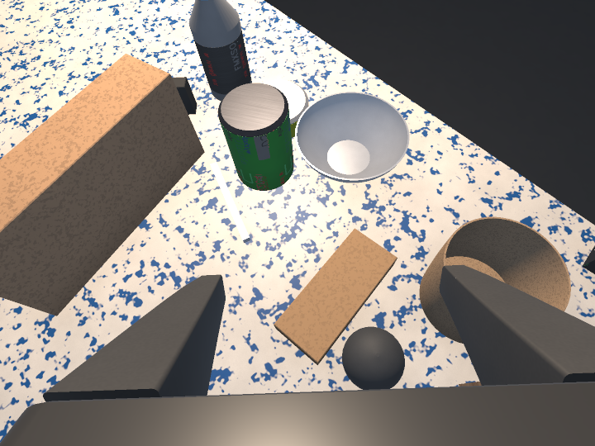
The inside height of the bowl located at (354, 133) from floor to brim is 4.6 cm.
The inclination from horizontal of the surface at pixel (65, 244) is 90 deg.
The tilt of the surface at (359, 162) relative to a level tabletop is 0 deg.
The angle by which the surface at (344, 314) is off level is 0 deg.
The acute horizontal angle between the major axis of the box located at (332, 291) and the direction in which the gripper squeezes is 48 deg.
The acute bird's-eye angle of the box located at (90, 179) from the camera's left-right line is 58 deg.
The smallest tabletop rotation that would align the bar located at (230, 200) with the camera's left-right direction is 65 deg.
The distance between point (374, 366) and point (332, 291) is 8.6 cm.
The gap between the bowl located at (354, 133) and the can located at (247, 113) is 0.4 cm.
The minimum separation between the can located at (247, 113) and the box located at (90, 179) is 5.2 cm.
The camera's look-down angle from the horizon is 63 deg.
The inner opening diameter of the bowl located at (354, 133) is 13.1 cm.
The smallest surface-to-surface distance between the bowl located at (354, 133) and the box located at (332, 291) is 5.2 cm.
